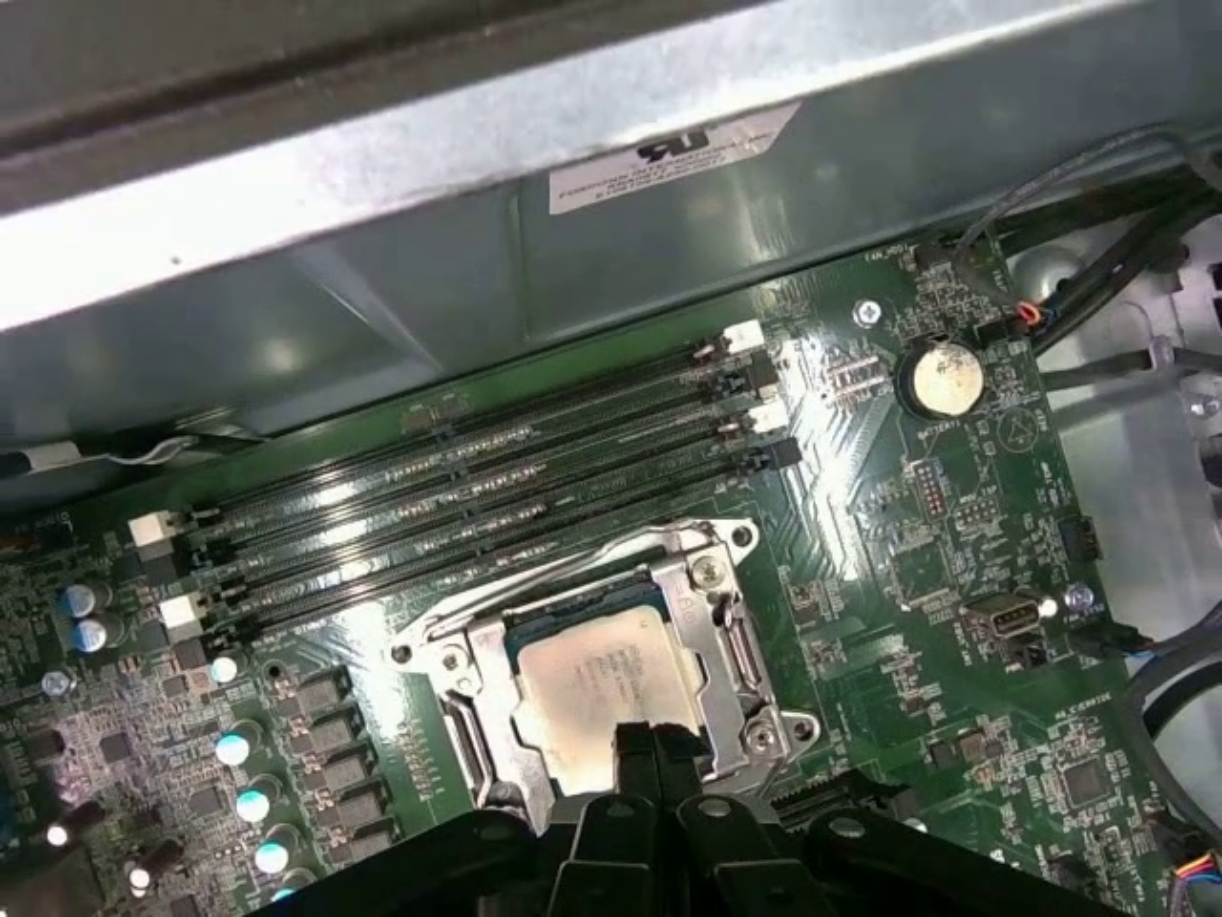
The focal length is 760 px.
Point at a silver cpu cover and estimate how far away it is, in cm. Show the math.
Pixel: (531, 725)
Endpoints: (450, 734), (755, 640)
Span in the image = sqrt((755 - 450)**2 + (734 - 640)**2) = 319 px
Physical span ~ 8.2 cm
Distance = focal length * physical span / span in the image = 760 * 8.2 / 319 = 19.5 cm
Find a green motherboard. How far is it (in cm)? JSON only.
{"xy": [294, 549], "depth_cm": 19.1}
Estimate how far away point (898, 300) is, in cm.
20.7
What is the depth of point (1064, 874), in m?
0.214
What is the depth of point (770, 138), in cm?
9.5
